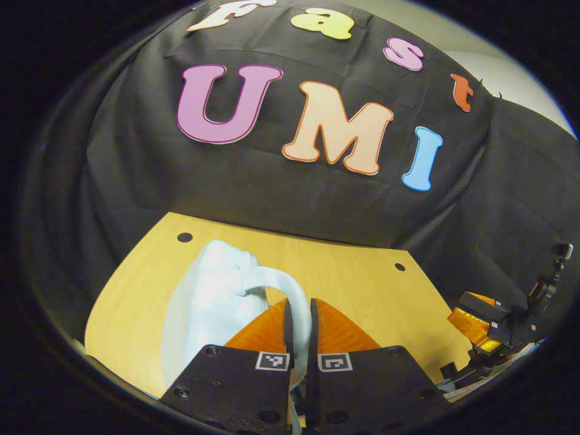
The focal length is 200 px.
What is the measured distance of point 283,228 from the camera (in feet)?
2.334

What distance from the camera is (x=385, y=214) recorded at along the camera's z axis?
0.707m

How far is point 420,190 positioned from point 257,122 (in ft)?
2.221

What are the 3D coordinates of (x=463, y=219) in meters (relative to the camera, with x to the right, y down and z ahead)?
(0.837, 0.002, 0.657)

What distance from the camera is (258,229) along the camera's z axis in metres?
0.708

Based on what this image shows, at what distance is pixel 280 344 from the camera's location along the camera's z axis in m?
0.077

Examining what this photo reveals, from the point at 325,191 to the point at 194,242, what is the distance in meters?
0.469

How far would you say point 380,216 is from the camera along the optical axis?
71.0 centimetres

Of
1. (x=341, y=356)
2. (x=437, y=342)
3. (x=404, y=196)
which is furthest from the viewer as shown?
(x=404, y=196)

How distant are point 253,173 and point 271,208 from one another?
153 mm

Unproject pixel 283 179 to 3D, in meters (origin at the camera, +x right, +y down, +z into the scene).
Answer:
(-0.021, -0.137, 0.600)

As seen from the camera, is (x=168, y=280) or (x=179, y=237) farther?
(x=179, y=237)

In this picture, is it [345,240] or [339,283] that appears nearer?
[339,283]

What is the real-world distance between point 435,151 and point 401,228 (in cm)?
41.5

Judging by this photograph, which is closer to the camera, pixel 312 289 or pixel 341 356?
pixel 341 356

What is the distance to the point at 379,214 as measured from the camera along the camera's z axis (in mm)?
704

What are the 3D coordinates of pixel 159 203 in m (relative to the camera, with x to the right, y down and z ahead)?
(-0.507, -0.064, 0.627)

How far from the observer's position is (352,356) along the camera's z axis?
0.190 feet

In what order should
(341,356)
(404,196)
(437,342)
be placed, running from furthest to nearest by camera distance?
(404,196)
(437,342)
(341,356)

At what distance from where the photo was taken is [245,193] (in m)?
0.623

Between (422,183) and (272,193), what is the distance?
596mm

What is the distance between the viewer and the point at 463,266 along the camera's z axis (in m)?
0.663

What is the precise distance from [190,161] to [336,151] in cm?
46.7
